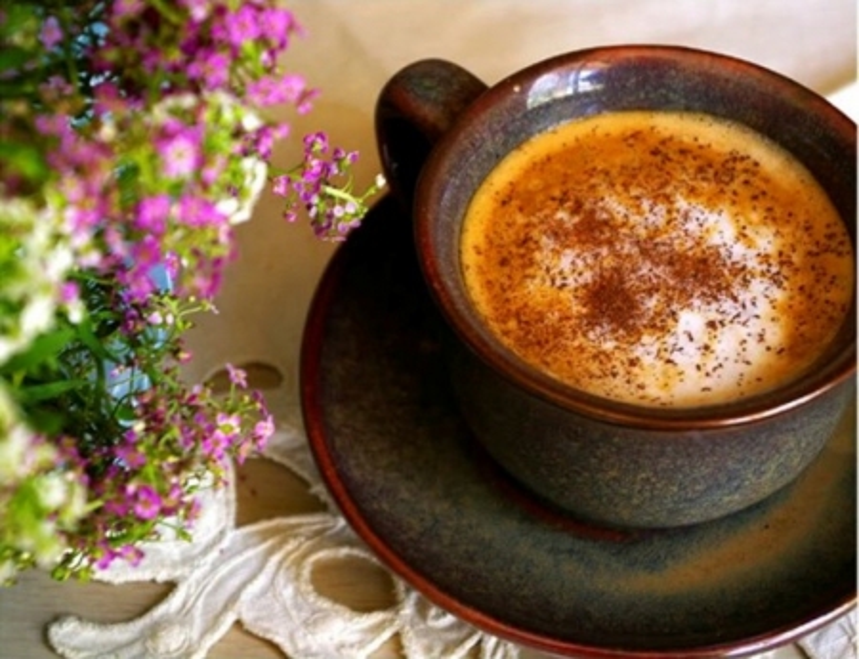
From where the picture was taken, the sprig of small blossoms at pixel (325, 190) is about 37 centimeters away.
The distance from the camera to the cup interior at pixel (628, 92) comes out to 43 centimeters.
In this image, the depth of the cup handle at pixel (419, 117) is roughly 42 centimeters.
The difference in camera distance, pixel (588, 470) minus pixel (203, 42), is 7 centimeters.
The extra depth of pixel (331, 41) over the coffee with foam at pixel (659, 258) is 12 centimeters.
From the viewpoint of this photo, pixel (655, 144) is 43 centimeters away.
